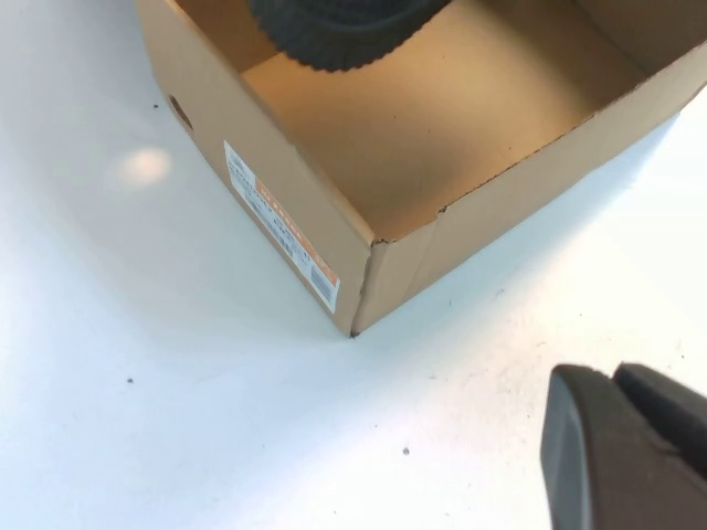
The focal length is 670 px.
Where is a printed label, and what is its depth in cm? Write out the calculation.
Position in the image: (263, 204)
Edge pixels: (225, 155), (336, 297)
Span in the image = sqrt((336 - 225)^2 + (297 - 155)^2) = 180 px
Real span ≈ 10.3 cm
Distance from the camera = focal length * real span / span in the image = 670 * 10.3 / 180 = 38.3 cm
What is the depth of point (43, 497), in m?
0.346
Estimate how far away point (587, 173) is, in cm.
45.5
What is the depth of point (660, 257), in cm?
44.8
